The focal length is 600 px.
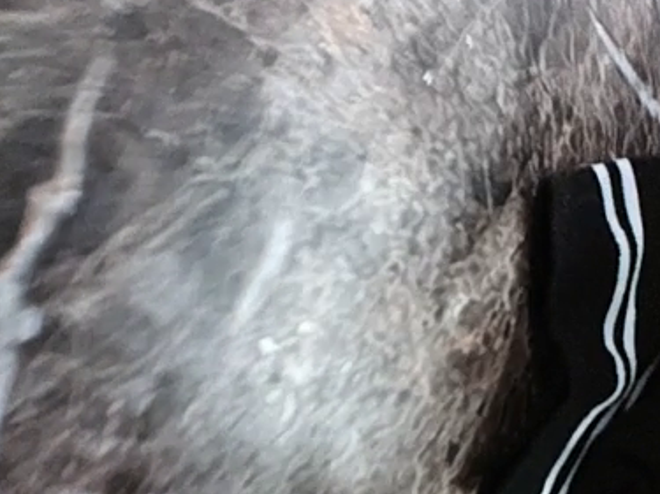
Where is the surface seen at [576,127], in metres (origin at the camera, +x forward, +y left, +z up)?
(0.114, -0.049, 0.025)

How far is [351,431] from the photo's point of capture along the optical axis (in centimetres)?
9.7

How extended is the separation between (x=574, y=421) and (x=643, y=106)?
7.3 centimetres

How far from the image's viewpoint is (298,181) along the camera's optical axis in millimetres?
90

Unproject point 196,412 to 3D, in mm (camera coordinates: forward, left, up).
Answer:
(85, 20, -24)

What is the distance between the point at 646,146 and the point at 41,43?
4.85 inches

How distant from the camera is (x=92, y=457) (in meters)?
0.08

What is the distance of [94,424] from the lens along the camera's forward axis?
7.9 cm

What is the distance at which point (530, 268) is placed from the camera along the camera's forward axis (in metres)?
0.11

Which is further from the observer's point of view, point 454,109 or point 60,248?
point 454,109

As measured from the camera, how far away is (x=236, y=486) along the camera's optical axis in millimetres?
89

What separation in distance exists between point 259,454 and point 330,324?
0.02 metres

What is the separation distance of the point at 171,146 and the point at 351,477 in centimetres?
6.1

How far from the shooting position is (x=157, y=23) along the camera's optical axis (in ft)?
0.26

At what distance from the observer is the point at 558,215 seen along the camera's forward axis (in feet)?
0.36

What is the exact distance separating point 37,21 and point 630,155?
0.387 ft

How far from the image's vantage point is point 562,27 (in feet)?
0.36

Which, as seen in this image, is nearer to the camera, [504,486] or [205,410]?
[205,410]

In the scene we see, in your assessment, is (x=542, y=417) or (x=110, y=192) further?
(x=542, y=417)

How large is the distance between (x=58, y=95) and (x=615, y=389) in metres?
0.12

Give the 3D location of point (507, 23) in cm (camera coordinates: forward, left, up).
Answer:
(10.5, -3.2, 4.2)
